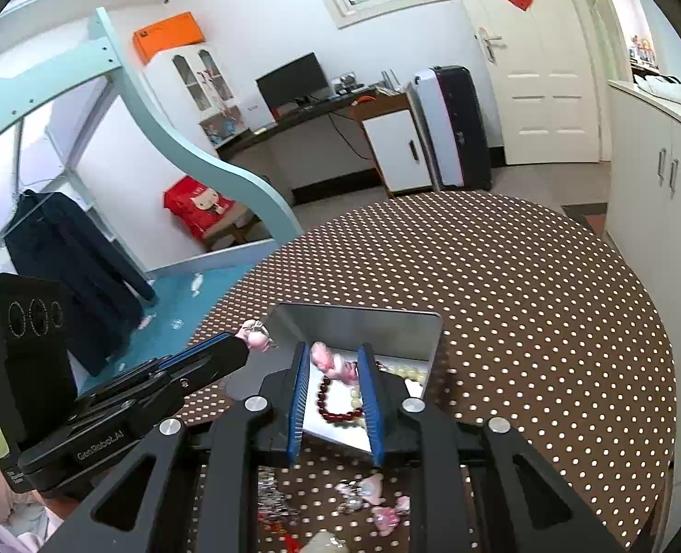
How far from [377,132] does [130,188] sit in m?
1.486

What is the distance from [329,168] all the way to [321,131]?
338mm

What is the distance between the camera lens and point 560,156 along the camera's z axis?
1457 millimetres

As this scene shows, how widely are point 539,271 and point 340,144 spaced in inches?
84.67

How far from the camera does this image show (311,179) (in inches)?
94.84

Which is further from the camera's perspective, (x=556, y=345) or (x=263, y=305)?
(x=263, y=305)

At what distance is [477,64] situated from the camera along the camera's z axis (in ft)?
4.354

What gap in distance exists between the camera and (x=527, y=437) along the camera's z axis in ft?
0.455

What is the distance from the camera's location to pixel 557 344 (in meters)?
0.175

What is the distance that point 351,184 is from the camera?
2297mm

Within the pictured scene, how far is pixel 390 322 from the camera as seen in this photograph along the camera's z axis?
196mm

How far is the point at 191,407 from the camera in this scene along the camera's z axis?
0.896ft

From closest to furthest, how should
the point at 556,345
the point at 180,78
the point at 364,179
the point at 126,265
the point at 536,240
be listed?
the point at 556,345 < the point at 536,240 < the point at 126,265 < the point at 180,78 < the point at 364,179

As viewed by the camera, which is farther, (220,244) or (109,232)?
(220,244)

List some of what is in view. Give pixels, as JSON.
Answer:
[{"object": "dark red bead bracelet", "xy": [332, 402]}, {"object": "pale pink charm", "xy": [327, 361]}]

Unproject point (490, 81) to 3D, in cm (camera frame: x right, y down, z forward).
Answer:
(102.4, -131.7, 138.1)

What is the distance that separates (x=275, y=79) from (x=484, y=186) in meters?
1.640

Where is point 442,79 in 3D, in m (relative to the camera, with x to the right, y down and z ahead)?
(0.551, -1.045, 1.172)
